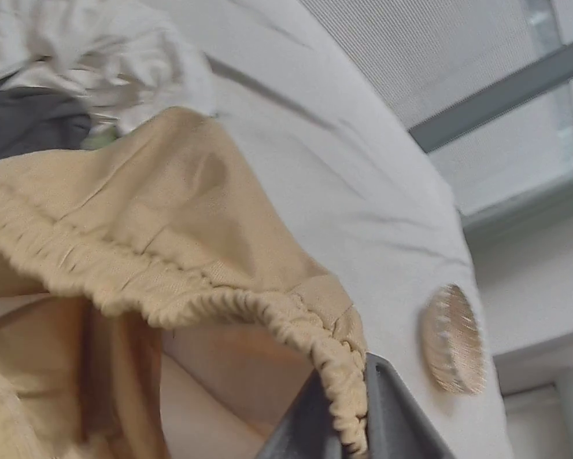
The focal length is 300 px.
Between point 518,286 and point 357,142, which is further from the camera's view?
point 518,286

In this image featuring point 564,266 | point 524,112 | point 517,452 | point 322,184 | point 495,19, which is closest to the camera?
point 322,184

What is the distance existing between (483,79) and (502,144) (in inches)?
14.92

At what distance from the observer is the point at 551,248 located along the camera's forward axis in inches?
60.01

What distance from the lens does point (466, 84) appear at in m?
1.163

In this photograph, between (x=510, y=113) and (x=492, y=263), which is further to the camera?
(x=492, y=263)

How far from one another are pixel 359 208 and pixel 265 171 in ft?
0.843

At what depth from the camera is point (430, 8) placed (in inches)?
35.75

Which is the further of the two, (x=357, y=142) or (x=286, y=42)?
(x=357, y=142)

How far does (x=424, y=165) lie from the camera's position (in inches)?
50.19

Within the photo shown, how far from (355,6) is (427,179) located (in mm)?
792

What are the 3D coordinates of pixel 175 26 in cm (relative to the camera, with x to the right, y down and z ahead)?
(-17.5, -28.9, 37.9)

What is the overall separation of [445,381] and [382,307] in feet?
0.733

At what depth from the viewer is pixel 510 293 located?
1.649m

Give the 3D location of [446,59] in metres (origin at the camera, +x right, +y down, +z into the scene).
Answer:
(0.692, -0.764, 1.081)

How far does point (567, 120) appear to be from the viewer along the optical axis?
1059 mm

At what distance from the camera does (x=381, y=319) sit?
1.713 ft

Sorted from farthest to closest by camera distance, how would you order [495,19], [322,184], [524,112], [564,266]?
[564,266] → [524,112] → [495,19] → [322,184]

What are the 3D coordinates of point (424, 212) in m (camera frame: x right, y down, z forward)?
(0.472, -0.054, 0.959)

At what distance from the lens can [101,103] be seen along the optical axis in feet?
0.827

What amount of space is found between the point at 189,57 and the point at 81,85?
130mm

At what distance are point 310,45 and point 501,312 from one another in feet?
6.478

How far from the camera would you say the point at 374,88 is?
1272 millimetres
